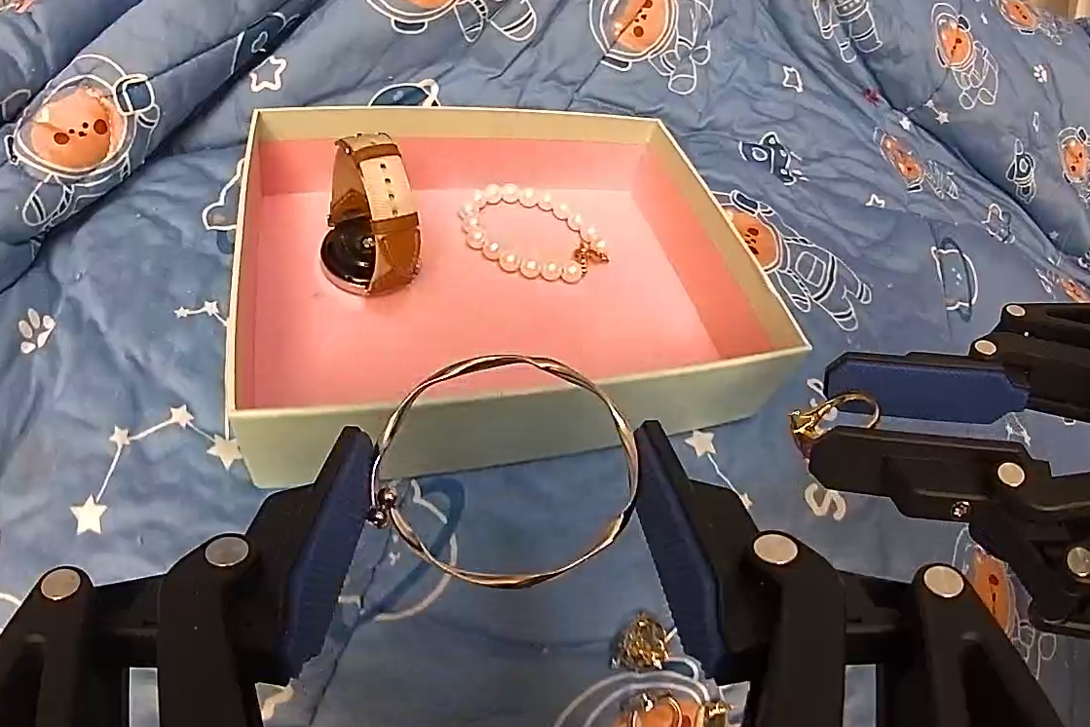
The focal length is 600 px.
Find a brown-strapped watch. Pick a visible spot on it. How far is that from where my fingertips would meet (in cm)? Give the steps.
Where the fingertips would meet: at (503, 436), depth ≈ 13.1 cm
Brown-strapped watch: at (372, 216), depth ≈ 20.6 cm
Forward = object depth − fingertip depth = 20.6 − 13.1 = 7.5 cm
Right of the fingertips ≈ -4.6 cm
Down from the fingertips ≈ -5.7 cm
Distance = √(forward² + right² + down²) = √(7.5² + (-4.6)² + (-5.7)²) = 10.5 cm
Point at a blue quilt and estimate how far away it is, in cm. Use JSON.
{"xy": [914, 163], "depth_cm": 44.6}
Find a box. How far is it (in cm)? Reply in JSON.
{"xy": [681, 325], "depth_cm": 26.6}
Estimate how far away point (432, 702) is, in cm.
14.1
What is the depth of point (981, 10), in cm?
43.1
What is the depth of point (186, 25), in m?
0.229
